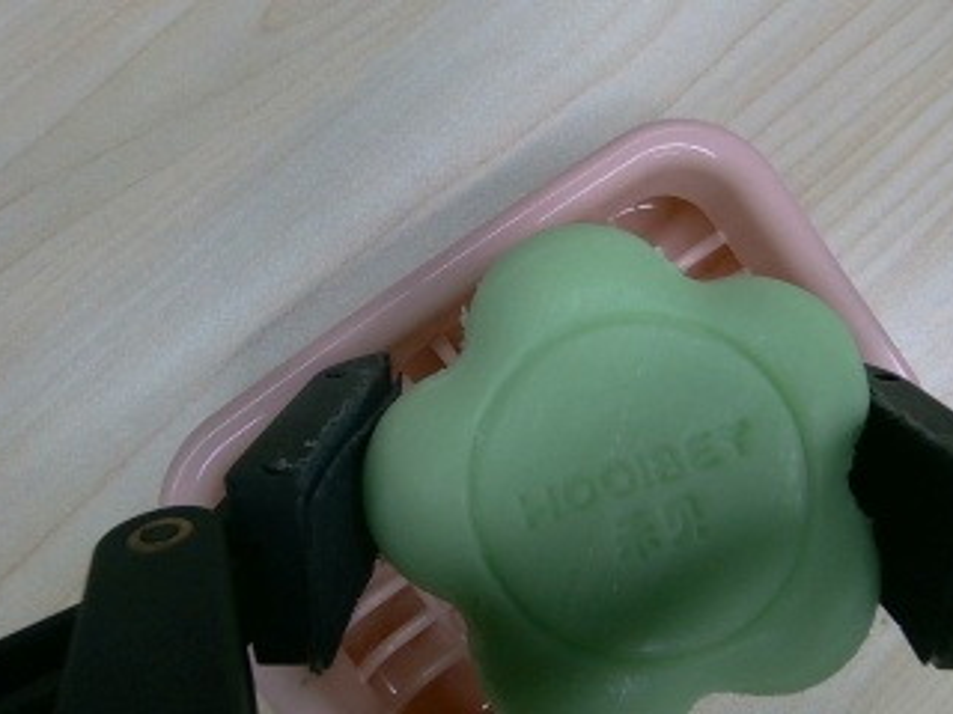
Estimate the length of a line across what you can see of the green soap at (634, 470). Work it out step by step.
Physical size ≈ 5.6 cm
Opposite edges: (367, 470), (847, 470)
Size in the image = 847 - 367 = 480 px
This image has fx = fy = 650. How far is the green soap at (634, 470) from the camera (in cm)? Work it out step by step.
Depth = focal length × physical size / size in the image = 650 × 5.6 / 480 = 7.6 cm
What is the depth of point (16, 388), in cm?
13.0
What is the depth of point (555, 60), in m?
0.14
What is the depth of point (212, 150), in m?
0.14
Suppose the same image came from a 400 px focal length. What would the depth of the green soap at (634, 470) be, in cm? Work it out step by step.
Depth = focal length × physical size / size in the image = 400 × 5.6 / 480 = 4.7 cm
